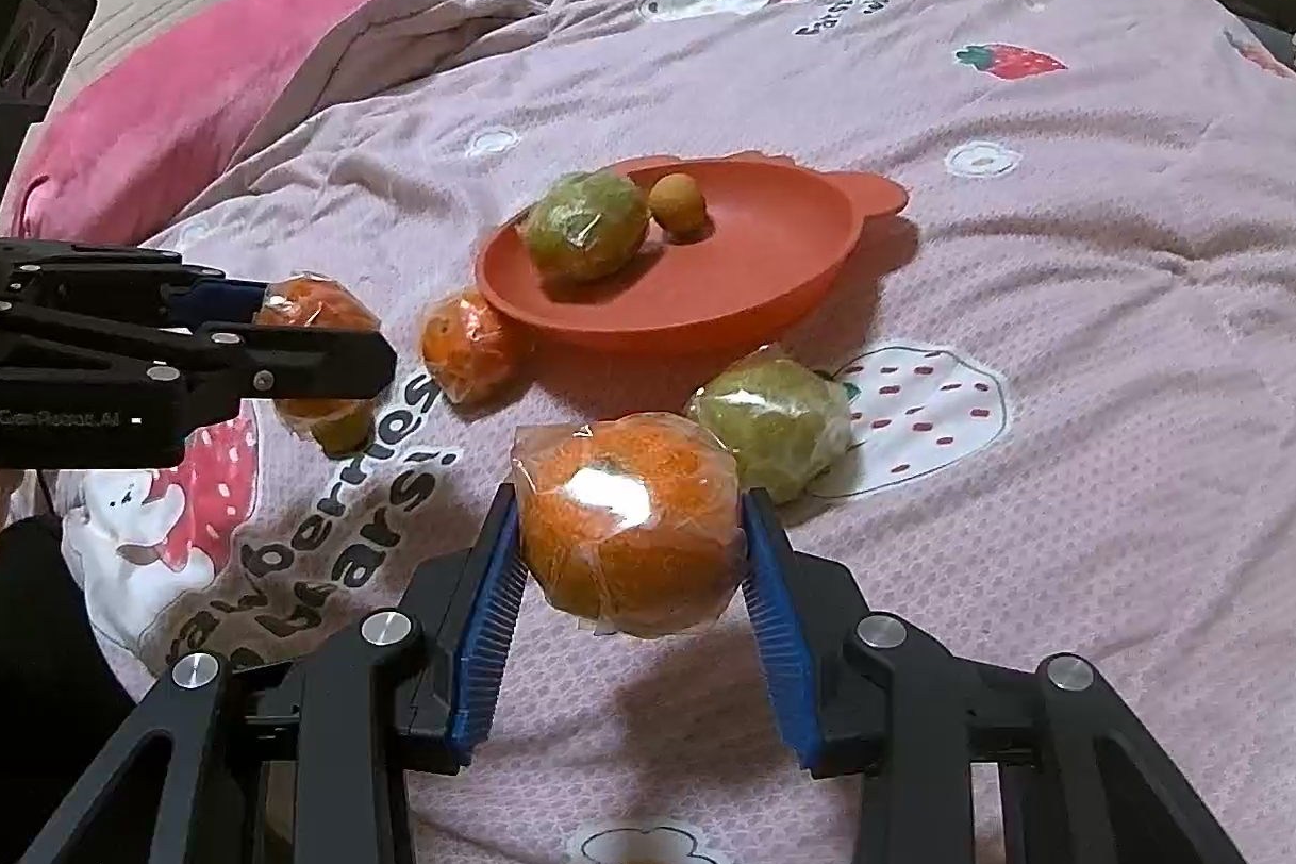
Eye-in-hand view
Which has the larger depth value, the green fruit near (583, 231) or the pink duvet near (169, 135)? Answer: the pink duvet
How wide does the green fruit near (583, 231) measure? Answer: approx. 5.2 centimeters
What is the distance between the camera and the orange-red plate? Answer: approx. 25.4 centimeters
